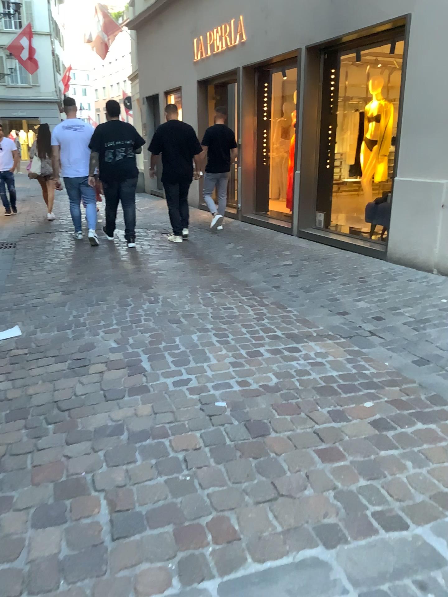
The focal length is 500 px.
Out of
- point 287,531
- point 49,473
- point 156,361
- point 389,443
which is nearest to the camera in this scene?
point 287,531

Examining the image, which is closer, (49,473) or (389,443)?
(49,473)

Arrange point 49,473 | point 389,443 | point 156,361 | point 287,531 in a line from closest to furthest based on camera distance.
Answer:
point 287,531 < point 49,473 < point 389,443 < point 156,361

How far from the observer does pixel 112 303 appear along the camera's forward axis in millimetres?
4004

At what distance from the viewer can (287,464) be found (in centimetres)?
192

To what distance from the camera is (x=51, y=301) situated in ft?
13.5

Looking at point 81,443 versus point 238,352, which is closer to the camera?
point 81,443

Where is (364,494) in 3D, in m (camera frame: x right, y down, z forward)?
(0.50, 0.72, 1.76)

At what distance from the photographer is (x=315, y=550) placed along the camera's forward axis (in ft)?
4.97

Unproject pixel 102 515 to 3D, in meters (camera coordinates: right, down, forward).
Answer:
(-0.40, 0.75, 1.67)

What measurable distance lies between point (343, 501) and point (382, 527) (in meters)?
0.15

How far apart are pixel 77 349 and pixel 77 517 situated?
1533mm

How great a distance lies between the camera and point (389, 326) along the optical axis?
11.6ft

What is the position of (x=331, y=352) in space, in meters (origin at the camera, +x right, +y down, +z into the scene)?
(0.66, 0.37, 3.04)

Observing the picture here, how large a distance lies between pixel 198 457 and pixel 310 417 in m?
0.58

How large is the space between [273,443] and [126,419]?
0.68m

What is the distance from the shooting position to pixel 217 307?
3.87 meters

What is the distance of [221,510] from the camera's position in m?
1.67

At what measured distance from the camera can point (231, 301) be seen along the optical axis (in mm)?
4062

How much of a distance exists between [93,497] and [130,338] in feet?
5.08

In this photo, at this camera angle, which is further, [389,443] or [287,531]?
[389,443]

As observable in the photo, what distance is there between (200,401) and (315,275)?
9.11ft

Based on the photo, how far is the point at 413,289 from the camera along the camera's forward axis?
4344 mm
